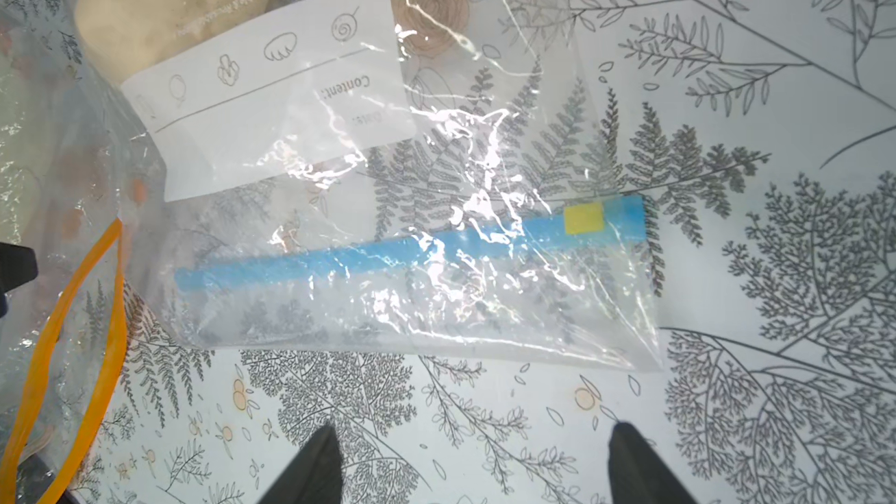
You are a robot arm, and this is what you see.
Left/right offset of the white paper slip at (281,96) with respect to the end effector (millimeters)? My estimate is 89mm to the left.
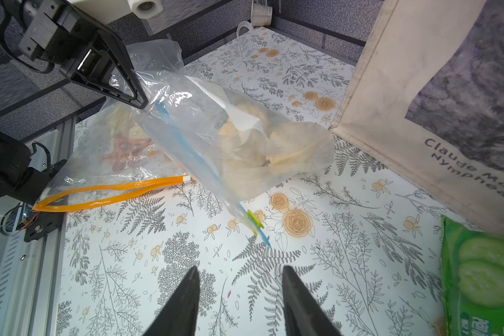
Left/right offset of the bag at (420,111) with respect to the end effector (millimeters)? My estimate is 216mm to the right.
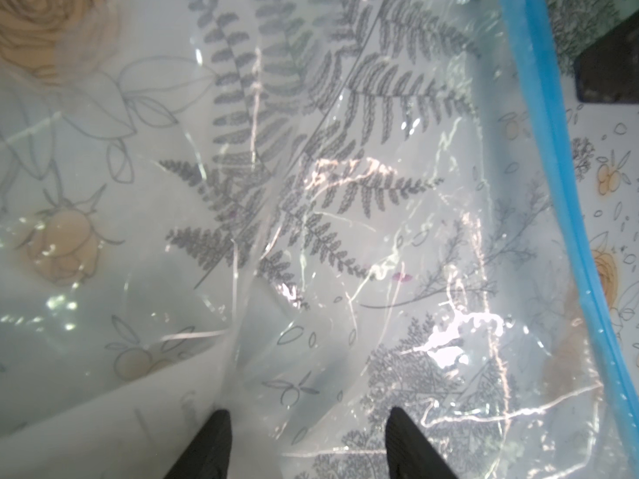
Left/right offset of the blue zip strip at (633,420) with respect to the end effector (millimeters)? My estimate is 188mm to the right.
